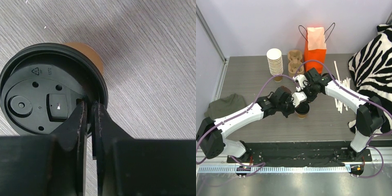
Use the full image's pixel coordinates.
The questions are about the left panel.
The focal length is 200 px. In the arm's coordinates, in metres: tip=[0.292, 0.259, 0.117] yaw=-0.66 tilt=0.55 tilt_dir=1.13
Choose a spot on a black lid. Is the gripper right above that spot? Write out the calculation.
Black lid: at (40, 97)
Going straight down, the gripper lands at: (105, 70)
Gap right in the picture ~ -0.038 m
Gap up in the picture ~ 0.007 m (as if seen from straight overhead; perspective puts the point's pixel below the landing spot)
Picture right, in the arm's axes = (cos(yaw), sin(yaw)) = (cos(-0.66), sin(-0.66)) = (0.790, -0.613)
Picture up, in the arm's axes = (-sin(yaw), cos(yaw)) = (0.613, 0.790)
Move = gap right * picture right + gap up * picture up = -0.038 * (0.790, -0.613) + 0.007 * (0.613, 0.790) = (-0.026, 0.029) m
New position = tip + move = (0.292, 0.259) + (-0.026, 0.029) = (0.266, 0.288) m
Length of the move = sqrt((-0.026)**2 + 0.029**2) = 0.039 m
Lined up (within 0.02 m)? 0.039 >= 0.02, so no
